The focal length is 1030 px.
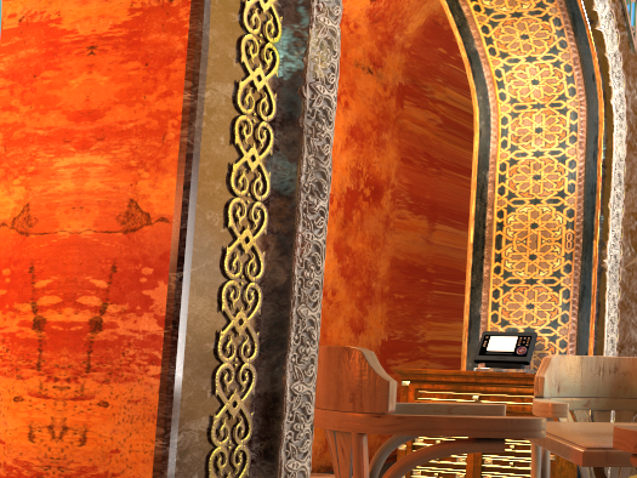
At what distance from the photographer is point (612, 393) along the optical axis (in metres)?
3.92

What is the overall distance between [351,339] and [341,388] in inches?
318

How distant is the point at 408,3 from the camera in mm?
11087

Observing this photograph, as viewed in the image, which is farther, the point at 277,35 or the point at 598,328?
the point at 598,328

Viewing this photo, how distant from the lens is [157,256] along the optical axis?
4329 millimetres

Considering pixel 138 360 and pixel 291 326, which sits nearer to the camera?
pixel 138 360

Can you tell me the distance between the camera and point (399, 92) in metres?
11.5

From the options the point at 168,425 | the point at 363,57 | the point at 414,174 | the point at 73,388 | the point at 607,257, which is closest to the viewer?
the point at 168,425

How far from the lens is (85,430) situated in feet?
14.5

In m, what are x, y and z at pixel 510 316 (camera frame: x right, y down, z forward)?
(1.52, 0.61, 8.16)

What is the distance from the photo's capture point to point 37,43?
16.0 ft

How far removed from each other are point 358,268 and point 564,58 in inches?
145

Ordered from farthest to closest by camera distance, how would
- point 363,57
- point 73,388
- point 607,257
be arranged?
point 363,57 → point 607,257 → point 73,388

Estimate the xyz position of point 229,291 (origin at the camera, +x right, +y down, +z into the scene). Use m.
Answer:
(-0.34, 0.22, 4.47)

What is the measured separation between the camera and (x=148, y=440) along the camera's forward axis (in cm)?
423

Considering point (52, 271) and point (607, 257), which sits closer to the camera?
point (52, 271)

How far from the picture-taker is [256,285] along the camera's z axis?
15.0 feet

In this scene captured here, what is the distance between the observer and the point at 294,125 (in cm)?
481

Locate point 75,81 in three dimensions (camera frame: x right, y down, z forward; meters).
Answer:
(-0.98, -0.65, 4.72)

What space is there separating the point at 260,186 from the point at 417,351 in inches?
292

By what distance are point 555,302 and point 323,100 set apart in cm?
376

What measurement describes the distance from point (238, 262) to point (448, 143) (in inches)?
320

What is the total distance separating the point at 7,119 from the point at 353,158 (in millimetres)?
6091
